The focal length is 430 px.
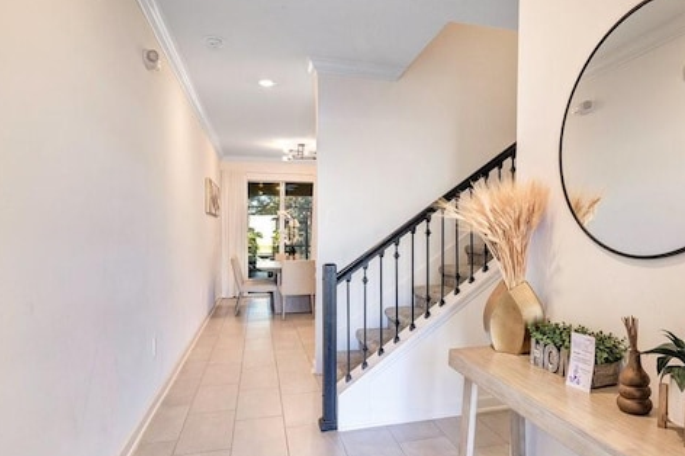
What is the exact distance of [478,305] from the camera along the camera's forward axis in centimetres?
292

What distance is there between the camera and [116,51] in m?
2.38

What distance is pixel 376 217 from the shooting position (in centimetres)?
390

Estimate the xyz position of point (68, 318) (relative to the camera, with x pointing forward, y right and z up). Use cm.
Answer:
(175, -103, -35)

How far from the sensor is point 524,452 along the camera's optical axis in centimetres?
166

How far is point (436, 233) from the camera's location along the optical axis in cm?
399

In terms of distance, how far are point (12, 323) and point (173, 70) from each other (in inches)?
114

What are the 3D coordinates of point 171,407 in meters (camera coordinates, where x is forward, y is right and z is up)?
(3.14, -1.19, -1.28)

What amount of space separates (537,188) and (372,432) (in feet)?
6.22

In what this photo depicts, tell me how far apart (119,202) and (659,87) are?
2400 mm

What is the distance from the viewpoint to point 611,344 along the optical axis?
49.6 inches

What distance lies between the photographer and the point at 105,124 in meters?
2.20

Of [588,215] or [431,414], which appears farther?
[431,414]

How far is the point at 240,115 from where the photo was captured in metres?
5.54

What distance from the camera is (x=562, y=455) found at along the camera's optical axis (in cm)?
148

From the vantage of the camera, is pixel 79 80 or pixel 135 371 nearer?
pixel 79 80

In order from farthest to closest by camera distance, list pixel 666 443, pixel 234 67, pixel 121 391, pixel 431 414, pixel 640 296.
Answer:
pixel 234 67 → pixel 431 414 → pixel 121 391 → pixel 640 296 → pixel 666 443

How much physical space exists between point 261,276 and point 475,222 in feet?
25.0

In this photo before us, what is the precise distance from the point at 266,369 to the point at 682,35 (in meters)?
3.73

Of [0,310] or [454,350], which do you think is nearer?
[0,310]

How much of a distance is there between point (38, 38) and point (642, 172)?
1.98 m

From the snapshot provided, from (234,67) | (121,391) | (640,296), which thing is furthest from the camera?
(234,67)

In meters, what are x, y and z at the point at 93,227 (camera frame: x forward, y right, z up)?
(2.02, -1.07, 0.00)
